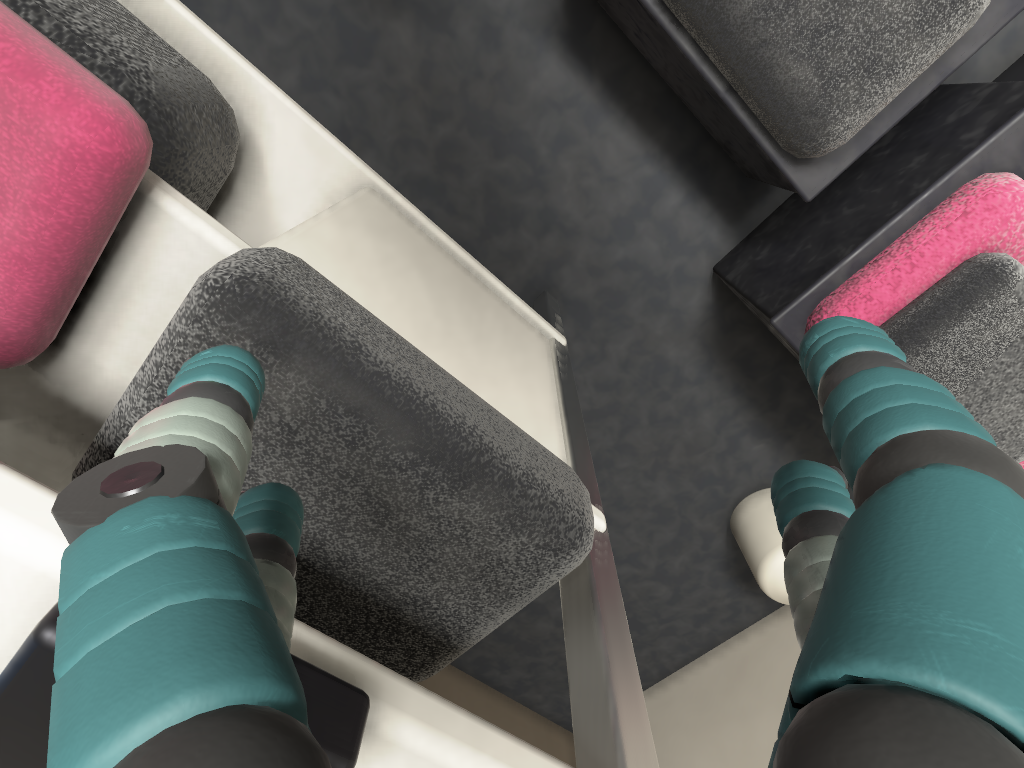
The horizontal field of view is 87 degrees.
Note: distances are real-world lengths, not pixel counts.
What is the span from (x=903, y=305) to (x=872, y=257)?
0.249ft

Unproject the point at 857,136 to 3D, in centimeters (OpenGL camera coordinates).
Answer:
(44.3, 31.7, -69.2)

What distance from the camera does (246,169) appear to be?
70.1 centimetres

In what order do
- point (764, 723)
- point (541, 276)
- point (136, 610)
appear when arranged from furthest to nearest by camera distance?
point (764, 723) > point (541, 276) > point (136, 610)

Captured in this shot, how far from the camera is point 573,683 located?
0.35 metres

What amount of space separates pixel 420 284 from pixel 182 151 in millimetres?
264

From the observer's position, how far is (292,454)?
314mm

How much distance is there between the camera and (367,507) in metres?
0.33

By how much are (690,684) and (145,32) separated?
1.73m

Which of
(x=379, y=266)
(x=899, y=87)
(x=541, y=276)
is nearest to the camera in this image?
(x=379, y=266)

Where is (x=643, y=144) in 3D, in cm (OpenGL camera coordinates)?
(21.9, 39.9, -89.9)

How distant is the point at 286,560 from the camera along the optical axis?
0.382ft

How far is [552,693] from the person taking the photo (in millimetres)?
1577

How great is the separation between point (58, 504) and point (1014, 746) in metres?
0.10

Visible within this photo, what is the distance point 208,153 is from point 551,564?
55.4cm

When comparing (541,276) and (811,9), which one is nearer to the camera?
(811,9)

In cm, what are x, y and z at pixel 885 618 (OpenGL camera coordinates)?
(3.2, -2.0, -4.7)

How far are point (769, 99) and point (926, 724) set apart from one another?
0.75 m

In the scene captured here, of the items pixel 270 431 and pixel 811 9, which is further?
pixel 811 9

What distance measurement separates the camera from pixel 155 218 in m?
0.34

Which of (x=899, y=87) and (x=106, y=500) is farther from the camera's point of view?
(x=899, y=87)

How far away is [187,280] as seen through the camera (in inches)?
14.13

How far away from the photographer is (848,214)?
770mm
